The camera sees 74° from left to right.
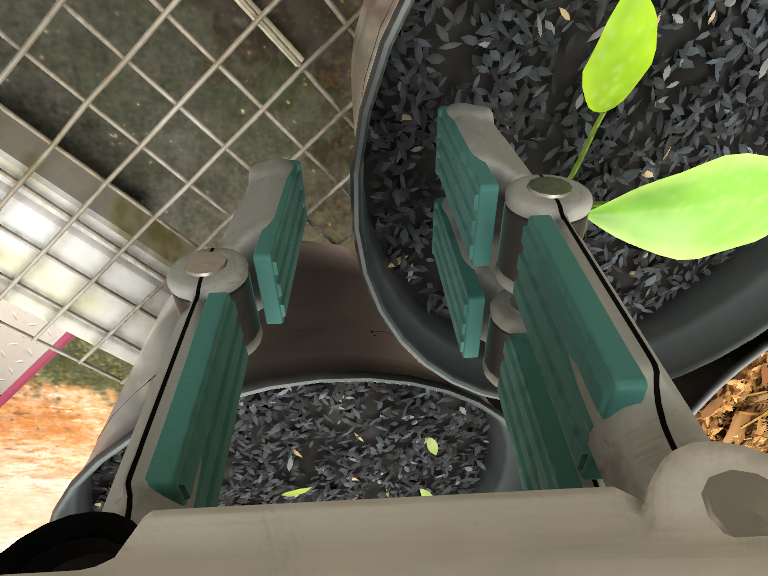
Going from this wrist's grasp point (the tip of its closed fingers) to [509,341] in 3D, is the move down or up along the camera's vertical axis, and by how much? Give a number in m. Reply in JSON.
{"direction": "down", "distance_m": 0.028}

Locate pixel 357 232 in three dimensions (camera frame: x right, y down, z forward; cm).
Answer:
(-0.7, -1.4, 13.2)

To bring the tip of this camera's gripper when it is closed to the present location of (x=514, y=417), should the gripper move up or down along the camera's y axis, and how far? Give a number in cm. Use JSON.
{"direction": "down", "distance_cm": 4.2}

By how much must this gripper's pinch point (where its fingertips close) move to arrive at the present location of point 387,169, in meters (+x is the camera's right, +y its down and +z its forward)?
(0.004, -0.019, 0.030)

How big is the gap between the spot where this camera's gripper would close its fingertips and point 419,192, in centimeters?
4.4

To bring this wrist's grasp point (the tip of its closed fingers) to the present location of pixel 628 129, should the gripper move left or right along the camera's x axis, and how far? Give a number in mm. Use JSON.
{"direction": "right", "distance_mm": 84}

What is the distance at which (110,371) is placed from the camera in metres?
1.220

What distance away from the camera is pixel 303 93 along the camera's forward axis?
936mm

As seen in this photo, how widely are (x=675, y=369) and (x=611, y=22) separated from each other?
0.148 m

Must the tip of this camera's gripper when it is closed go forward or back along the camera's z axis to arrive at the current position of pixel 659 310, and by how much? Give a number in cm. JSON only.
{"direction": "forward", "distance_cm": 8.9}

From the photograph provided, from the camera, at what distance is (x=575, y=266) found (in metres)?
0.072

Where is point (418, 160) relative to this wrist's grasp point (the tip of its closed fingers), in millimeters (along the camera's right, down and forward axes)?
(14, -21, 27)

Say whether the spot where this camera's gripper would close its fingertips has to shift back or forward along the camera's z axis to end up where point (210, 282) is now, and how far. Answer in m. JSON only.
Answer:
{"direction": "back", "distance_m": 0.038}

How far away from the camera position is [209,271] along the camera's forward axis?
93mm

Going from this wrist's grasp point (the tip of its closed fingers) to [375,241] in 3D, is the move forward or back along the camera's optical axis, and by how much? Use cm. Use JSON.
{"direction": "forward", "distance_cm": 3.4}

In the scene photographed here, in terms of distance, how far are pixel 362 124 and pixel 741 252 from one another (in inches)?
7.07

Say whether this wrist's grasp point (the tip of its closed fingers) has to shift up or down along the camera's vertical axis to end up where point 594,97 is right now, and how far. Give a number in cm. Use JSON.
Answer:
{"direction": "up", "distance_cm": 2.7}

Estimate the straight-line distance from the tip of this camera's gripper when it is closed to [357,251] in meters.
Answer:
0.011

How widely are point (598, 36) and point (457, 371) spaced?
0.113 meters

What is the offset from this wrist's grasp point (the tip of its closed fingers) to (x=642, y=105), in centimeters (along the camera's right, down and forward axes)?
(8.6, -4.1, 3.4)
